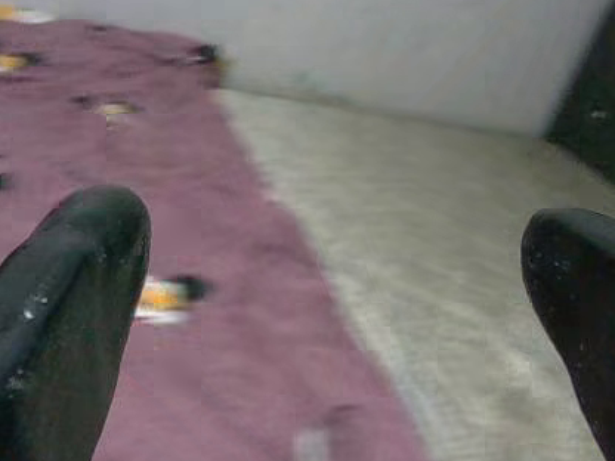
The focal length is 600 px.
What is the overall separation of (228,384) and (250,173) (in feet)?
1.541

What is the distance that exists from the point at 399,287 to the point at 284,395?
0.328 metres

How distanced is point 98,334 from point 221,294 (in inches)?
25.45

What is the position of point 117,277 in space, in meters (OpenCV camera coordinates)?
(-0.027, 0.007, 0.086)

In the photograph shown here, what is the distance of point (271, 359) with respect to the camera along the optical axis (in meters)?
0.650

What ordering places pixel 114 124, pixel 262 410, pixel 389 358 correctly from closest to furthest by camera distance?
pixel 262 410 < pixel 389 358 < pixel 114 124

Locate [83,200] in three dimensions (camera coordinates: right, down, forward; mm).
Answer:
(-34, -5, 90)

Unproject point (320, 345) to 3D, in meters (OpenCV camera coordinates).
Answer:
(0.014, 0.128, 0.685)

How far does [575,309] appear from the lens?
0.088 metres

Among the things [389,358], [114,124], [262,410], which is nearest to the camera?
[262,410]

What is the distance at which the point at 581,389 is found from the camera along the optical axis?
0.289 feet

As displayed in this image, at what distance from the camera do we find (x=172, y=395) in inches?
22.47

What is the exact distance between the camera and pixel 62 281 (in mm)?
70

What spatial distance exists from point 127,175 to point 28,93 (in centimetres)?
26.5

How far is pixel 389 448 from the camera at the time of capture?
585 millimetres

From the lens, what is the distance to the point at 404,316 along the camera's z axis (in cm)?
83.0

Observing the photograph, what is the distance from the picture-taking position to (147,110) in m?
1.075

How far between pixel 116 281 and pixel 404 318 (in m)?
0.765

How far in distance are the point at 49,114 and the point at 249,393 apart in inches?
23.79

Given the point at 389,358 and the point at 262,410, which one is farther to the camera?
the point at 389,358

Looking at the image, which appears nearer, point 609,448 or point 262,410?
point 609,448

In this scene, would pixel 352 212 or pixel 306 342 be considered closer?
pixel 306 342

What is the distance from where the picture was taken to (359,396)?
0.629 metres
